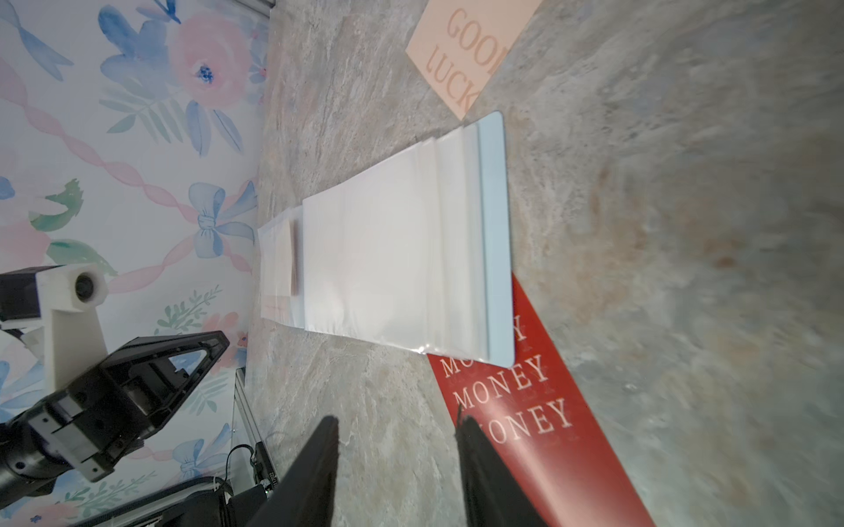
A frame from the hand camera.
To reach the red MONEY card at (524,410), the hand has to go right.
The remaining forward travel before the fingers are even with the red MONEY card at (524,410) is 5.5 centimeters.
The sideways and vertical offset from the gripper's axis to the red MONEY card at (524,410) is 6.9 centimeters right and 5.9 centimeters down.
